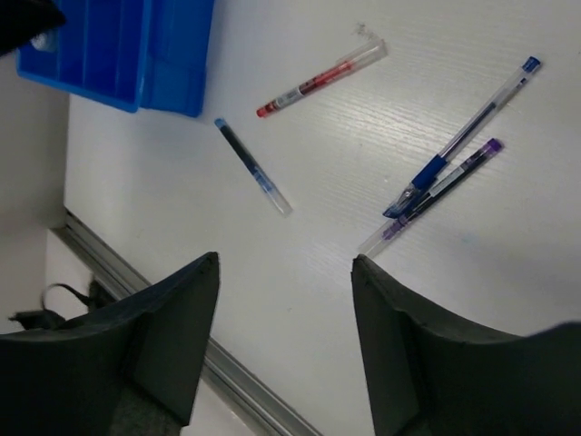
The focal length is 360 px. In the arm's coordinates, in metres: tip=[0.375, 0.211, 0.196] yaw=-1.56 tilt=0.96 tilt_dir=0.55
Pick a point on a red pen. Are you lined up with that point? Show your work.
Red pen: pixel (374, 50)
Going straight down, the gripper lands at: (422, 223)
Error right in the picture ≈ -0.041 m
Error up in the picture ≈ 0.143 m
Picture right, in the arm's axes = (cos(yaw), sin(yaw)) = (cos(-1.56), sin(-1.56)) = (0.011, -1.000)
Picture up, in the arm's axes = (-sin(yaw), cos(yaw)) = (1.000, 0.011)
Move = error right · picture right + error up · picture up = -0.041 · (0.011, -1.000) + 0.143 · (1.000, 0.011) = (0.143, 0.043) m
New position = tip + move = (0.375, 0.211) + (0.143, 0.043) = (0.518, 0.254) m
Length of the move = √(0.143² + 0.043²) = 0.149 m
Lined up (within 0.02 m)? 0.149 ≥ 0.02, so no
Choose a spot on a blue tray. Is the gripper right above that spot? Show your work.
Blue tray: pixel (128, 54)
Going straight down, the gripper lands at: (422, 223)
Error right in the picture ≈ -0.328 m
Error up in the picture ≈ 0.185 m
Picture right, in the arm's axes = (cos(yaw), sin(yaw)) = (cos(-1.56), sin(-1.56)) = (0.011, -1.000)
Picture up, in the arm's axes = (-sin(yaw), cos(yaw)) = (1.000, 0.011)
Move = error right · picture right + error up · picture up = -0.328 · (0.011, -1.000) + 0.185 · (1.000, 0.011) = (0.181, 0.330) m
New position = tip + move = (0.375, 0.211) + (0.181, 0.330) = (0.556, 0.541) m
Length of the move = √(0.181² + 0.330²) = 0.376 m
Lined up (within 0.02 m)? 0.376 ≥ 0.02, so no
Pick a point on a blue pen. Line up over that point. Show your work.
Blue pen: pixel (427, 176)
Going straight down, the gripper lands at: (422, 223)
Error right in the picture ≈ 0.005 m
Error up in the picture ≈ 0.038 m
Picture right, in the arm's axes = (cos(yaw), sin(yaw)) = (cos(-1.56), sin(-1.56)) = (0.011, -1.000)
Picture up, in the arm's axes = (-sin(yaw), cos(yaw)) = (1.000, 0.011)
Move = error right · picture right + error up · picture up = 0.005 · (0.011, -1.000) + 0.038 · (1.000, 0.011) = (0.038, -0.005) m
New position = tip + move = (0.375, 0.211) + (0.038, -0.005) = (0.413, 0.206) m
Length of the move = √(0.038² + (-0.005)²) = 0.038 m
Lined up before the move (within 0.02 m)? 0.038 ≥ 0.02, so no
